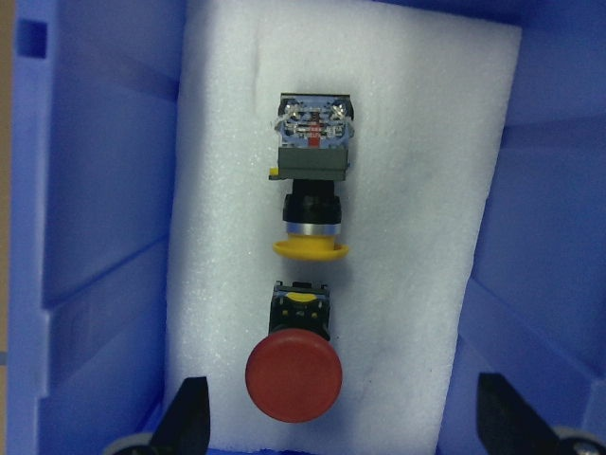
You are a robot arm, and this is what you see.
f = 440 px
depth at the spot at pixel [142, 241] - 8 in
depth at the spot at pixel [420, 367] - 10 in
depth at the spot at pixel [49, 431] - 6 in
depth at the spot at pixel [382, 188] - 9 in
